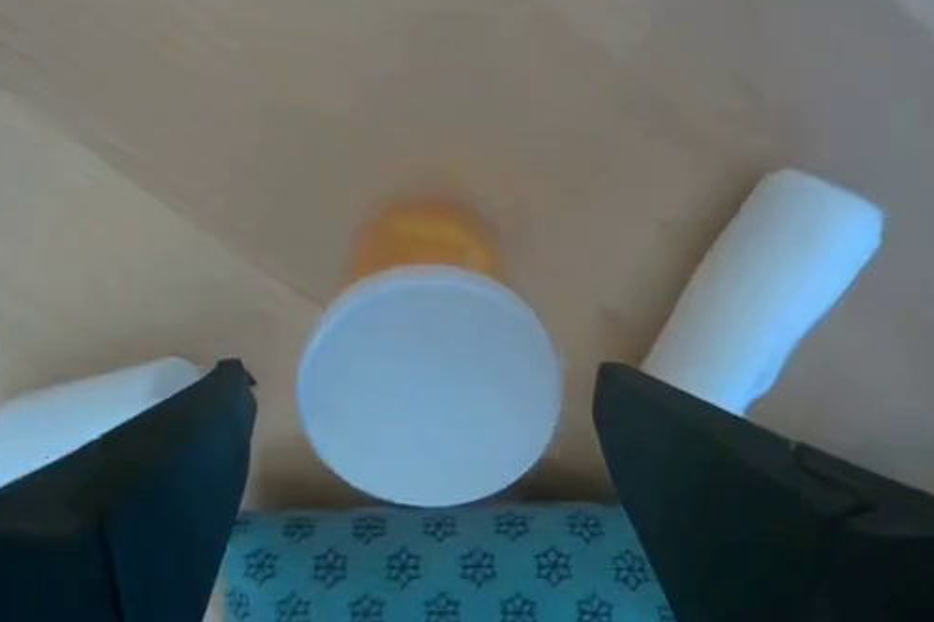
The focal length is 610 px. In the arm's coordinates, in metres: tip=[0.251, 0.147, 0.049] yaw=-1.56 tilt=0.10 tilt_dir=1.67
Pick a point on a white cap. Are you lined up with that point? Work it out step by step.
White cap: at (429, 386)
Going straight down, the gripper lands at: (437, 389)
Gap right in the image: about -0.002 m
Gap up in the image: about 0.005 m
Image right, in the arm's axes = (cos(yaw), sin(yaw)) = (cos(-1.56), sin(-1.56)) = (0.011, -1.000)
Image up, in the arm's axes = (-sin(yaw), cos(yaw)) = (1.000, 0.011)
Move = gap right * image right + gap up * image up = -0.002 * (0.011, -1.000) + 0.005 * (1.000, 0.011) = (0.005, 0.002) m
New position = tip + move = (0.251, 0.147) + (0.005, 0.002) = (0.256, 0.149) m
Distance to move = sqrt(0.005^2 + 0.002^2) = 0.005 m
Lined up (within 0.02 m)? 0.005 < 0.02, so yes
